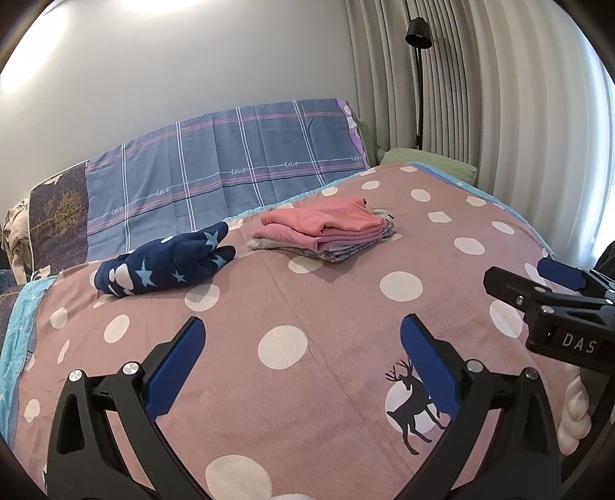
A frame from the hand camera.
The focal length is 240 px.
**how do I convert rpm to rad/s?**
Multiply the rpm by 2π/60, which is about 0.1047.

**When you look at this picture and think about how far things are from the camera, which would you say is nearer, the dotted pink blanket @ 326,315 or point 230,122? Answer in JSON.**
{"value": "dotted pink blanket @ 326,315"}

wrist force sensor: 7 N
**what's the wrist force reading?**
7 N

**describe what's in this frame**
A gripper's open jaws face a polka-dot covered surface holding folded cloth items, with a plaid cloth behind it and curtains and a black lamp in the background.

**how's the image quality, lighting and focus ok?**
Bright and mostly sharp

**I'm wondering how far point 230,122 is from the blue plaid cloth @ 230,180. [centimetres] Answer in JSON.**
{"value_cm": 32.3}

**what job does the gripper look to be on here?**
Folding or sorting laundry, it seems

